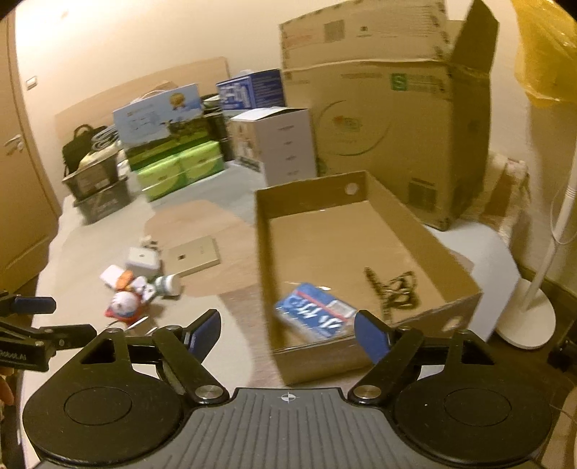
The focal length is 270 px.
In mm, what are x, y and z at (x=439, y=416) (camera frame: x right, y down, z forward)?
(33, 36, 44)

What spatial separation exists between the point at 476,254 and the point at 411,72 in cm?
29.2

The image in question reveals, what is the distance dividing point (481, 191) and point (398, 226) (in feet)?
0.97

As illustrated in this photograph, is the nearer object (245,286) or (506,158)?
(245,286)

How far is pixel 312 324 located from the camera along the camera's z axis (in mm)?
264

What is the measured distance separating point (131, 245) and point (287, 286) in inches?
15.15

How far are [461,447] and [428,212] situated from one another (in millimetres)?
439

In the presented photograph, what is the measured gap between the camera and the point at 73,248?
0.57 meters

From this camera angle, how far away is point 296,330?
0.28 m

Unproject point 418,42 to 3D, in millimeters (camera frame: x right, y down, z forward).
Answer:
(184, -293, 263)

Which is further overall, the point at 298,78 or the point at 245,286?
the point at 298,78

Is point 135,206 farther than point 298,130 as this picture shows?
Yes

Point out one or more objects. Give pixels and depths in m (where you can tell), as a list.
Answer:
- white fan stand (530, 318)
- red-and-white toy (122, 305): 0.294 m
- blue packet (315, 318): 0.271 m
- small bottle (167, 284): 0.358 m
- white carton (281, 144): 0.519 m
- flat beige box (190, 255): 0.439 m

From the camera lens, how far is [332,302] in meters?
0.29

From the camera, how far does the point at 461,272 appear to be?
244 millimetres

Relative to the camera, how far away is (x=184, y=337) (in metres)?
0.09

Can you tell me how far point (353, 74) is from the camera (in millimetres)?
381

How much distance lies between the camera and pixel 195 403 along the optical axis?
5.3cm
